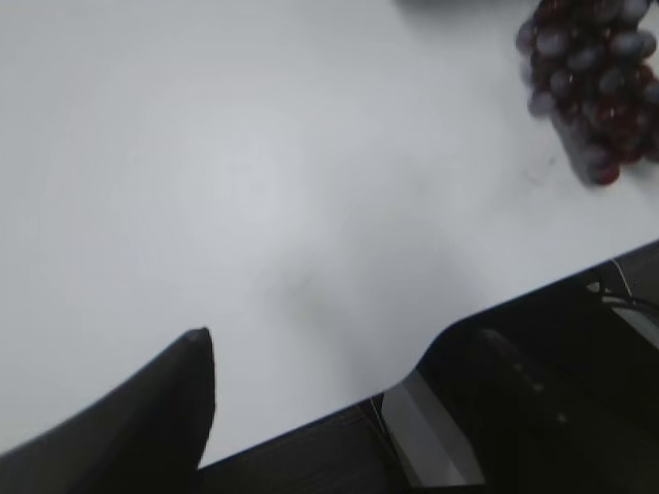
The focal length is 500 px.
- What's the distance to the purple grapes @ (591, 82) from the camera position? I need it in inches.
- Around 10.4 in
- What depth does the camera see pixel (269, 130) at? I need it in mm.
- Around 299 mm
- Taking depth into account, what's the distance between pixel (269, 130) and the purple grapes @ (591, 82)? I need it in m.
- Around 0.175 m
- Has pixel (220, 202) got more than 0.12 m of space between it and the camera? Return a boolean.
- True
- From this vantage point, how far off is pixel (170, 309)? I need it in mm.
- Around 298 mm
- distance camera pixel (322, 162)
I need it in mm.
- Around 300 mm
